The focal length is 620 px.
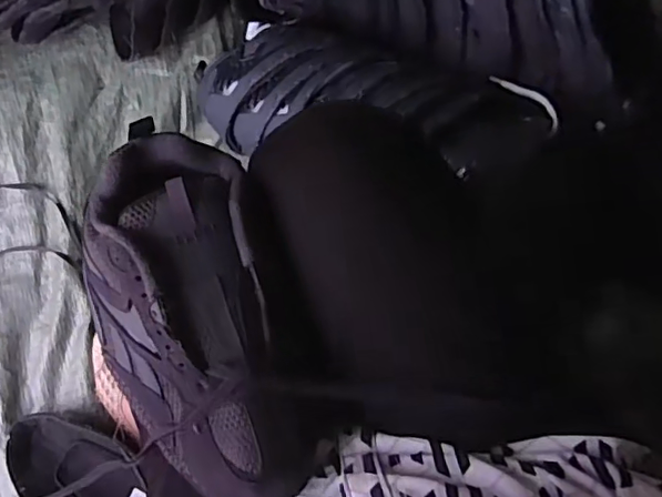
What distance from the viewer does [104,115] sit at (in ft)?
2.491

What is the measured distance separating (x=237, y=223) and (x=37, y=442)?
539 millimetres

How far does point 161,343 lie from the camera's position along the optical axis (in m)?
0.350

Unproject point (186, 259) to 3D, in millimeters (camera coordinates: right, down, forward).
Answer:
(-85, 6, 351)

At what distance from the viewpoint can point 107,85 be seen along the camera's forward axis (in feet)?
2.514

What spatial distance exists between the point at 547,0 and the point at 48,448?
74.6 centimetres

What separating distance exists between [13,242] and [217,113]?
31.9 centimetres

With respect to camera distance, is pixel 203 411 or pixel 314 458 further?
pixel 314 458

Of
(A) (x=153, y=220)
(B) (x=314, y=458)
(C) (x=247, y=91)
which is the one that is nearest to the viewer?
(A) (x=153, y=220)

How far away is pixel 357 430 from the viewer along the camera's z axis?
41.1cm

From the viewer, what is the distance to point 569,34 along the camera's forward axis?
0.695m

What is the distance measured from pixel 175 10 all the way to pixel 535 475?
59.8 cm

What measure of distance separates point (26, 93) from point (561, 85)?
0.628m

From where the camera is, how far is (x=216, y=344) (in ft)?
1.172

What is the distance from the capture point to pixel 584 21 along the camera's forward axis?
0.681m

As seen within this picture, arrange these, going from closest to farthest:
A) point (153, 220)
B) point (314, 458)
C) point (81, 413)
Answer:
1. point (153, 220)
2. point (314, 458)
3. point (81, 413)

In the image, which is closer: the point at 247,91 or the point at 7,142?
the point at 247,91

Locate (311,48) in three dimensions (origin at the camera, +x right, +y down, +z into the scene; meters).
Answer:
(-0.026, -0.204, 0.656)

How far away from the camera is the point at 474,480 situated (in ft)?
1.181

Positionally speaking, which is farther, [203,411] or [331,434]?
[331,434]

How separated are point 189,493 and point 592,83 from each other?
1.903 feet

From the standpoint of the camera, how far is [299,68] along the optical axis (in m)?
0.656

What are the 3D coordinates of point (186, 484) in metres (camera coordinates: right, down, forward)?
(-0.091, 0.149, 0.374)
